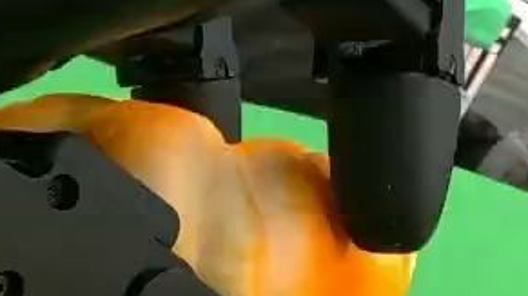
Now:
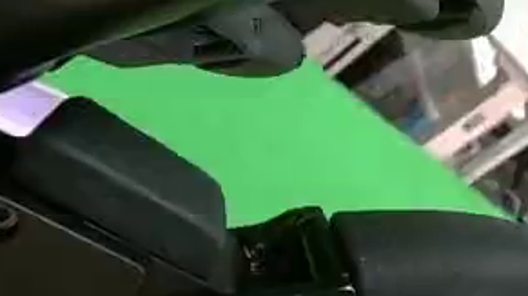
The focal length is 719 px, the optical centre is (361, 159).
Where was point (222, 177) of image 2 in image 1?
hidden
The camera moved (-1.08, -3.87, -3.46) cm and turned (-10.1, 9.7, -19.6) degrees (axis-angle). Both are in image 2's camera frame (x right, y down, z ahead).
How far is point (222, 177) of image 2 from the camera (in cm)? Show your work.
Match in image 1: hidden, so can't triangulate
Depth ≈ 39.8 cm
